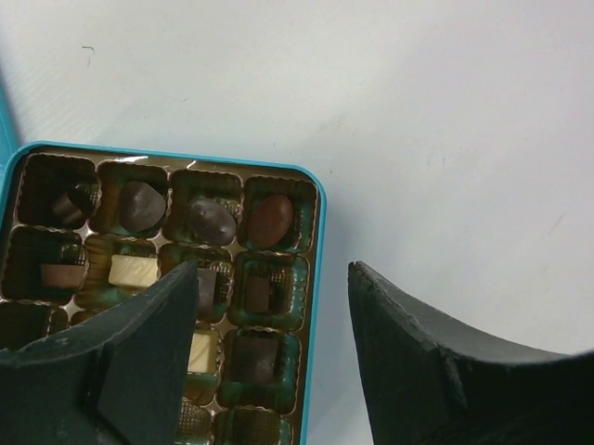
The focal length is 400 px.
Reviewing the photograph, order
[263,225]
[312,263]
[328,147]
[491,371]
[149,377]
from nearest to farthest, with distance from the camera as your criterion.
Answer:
[491,371] → [149,377] → [312,263] → [263,225] → [328,147]

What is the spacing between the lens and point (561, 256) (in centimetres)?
28.0

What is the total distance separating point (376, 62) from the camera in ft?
0.976

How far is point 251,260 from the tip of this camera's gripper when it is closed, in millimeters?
97

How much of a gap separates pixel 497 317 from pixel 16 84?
37.8cm

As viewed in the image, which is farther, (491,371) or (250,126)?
(250,126)

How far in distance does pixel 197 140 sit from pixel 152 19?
103 millimetres

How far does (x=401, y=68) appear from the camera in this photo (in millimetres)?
298

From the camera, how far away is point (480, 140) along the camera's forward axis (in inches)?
11.46

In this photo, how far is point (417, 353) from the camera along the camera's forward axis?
0.078 m

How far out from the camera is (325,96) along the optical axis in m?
0.292

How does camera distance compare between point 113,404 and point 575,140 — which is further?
point 575,140

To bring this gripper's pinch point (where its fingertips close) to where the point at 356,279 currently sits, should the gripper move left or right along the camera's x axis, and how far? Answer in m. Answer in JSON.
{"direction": "right", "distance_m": 0.029}

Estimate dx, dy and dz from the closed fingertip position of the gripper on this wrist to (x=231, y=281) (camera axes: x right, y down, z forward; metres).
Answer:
(-0.029, 0.017, 0.082)

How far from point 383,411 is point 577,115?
29.2cm

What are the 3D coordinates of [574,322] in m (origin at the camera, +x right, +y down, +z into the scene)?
(0.183, 0.066, 0.273)

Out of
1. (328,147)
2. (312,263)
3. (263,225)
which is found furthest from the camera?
(328,147)

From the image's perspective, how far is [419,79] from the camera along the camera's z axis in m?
0.297

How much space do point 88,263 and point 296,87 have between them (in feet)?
0.603

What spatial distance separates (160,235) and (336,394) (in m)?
0.151

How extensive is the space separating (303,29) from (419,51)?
87 millimetres

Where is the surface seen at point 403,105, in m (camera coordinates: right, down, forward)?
(0.076, -0.085, 0.293)

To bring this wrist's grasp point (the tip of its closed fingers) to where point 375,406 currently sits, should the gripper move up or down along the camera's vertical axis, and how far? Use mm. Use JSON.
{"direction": "down", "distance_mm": 33}

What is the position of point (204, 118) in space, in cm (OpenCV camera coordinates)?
(-6.7, -7.5, 28.6)

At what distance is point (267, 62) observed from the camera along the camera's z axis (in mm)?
294

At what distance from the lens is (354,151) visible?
0.286 meters
